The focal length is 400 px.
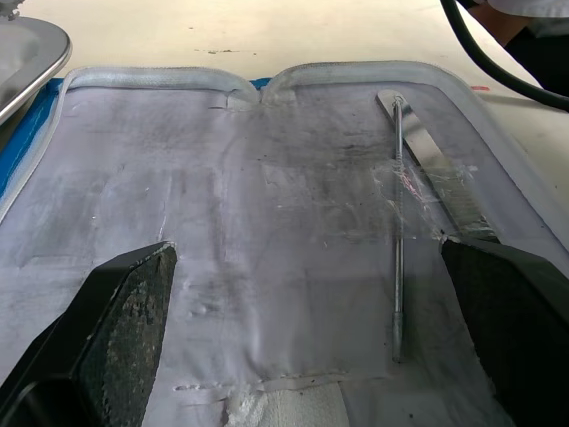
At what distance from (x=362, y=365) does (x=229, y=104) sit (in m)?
0.11

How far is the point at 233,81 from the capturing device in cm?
16.1

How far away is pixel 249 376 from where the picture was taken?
88 mm

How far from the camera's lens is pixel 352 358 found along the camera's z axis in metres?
0.09

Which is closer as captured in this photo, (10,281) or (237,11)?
(10,281)

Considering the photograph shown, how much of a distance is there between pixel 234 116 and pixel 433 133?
0.07 metres

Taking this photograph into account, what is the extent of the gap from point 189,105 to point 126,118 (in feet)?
0.08

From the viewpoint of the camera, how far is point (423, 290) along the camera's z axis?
4.01 inches

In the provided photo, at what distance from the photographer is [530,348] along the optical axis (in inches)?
2.65

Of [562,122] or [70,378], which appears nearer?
[70,378]

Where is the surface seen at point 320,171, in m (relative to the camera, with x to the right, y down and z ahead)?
(0.012, -0.014, 0.133)

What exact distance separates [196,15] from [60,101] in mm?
134

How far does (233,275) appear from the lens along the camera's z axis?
104mm

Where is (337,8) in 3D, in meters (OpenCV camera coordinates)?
(0.036, -0.138, 0.264)

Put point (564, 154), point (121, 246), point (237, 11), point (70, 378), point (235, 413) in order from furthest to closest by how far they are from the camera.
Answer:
1. point (237, 11)
2. point (564, 154)
3. point (121, 246)
4. point (235, 413)
5. point (70, 378)

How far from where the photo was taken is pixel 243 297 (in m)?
0.10

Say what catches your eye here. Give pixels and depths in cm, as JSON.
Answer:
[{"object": "blue surgical instrument pack", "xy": [252, 233], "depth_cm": 11.4}]

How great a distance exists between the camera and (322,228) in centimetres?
11.6
